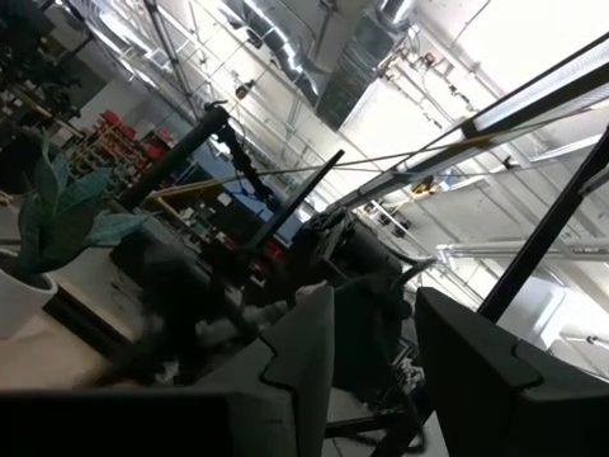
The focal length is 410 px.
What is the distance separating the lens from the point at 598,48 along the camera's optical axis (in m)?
1.175

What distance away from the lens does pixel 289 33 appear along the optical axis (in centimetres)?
319.3

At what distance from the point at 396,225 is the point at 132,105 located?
114.14 inches

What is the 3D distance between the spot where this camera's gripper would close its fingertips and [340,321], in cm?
14.1

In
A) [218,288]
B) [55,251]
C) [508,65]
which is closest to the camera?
[218,288]

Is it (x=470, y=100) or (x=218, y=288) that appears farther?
(x=470, y=100)

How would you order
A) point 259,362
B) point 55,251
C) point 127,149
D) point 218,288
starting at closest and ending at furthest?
1. point 259,362
2. point 218,288
3. point 55,251
4. point 127,149

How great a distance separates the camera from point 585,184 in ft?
2.491

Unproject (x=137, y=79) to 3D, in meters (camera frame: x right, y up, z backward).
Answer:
(-1.641, 1.477, -4.202)

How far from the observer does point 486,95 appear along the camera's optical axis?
241.9 cm

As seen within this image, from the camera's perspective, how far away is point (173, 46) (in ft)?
14.111

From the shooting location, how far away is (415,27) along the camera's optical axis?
2457 mm

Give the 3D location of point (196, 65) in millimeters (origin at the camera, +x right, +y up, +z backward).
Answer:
(-1093, 1659, -4272)

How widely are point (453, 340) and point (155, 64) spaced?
478.6 cm

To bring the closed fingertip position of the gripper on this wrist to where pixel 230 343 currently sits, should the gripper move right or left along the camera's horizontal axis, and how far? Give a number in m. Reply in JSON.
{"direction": "left", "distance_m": 0.070}

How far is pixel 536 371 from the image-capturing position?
2.35 inches

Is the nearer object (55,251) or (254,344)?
(254,344)

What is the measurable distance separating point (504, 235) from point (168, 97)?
352.9 cm

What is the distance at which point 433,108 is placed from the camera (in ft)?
9.438

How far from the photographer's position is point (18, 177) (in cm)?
322.3

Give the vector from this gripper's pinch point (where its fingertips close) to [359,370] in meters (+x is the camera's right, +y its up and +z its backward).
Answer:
(0.014, -0.066, -0.137)

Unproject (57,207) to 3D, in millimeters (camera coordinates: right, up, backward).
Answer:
(-296, 25, -519)

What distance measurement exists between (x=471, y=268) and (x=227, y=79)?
3.117 metres

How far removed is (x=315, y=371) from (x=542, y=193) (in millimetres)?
3152

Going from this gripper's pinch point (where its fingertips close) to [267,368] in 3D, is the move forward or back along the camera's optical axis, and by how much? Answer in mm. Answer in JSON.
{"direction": "back", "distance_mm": 44}

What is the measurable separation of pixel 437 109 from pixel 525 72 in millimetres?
797

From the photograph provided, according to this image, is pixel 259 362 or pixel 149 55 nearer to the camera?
pixel 259 362
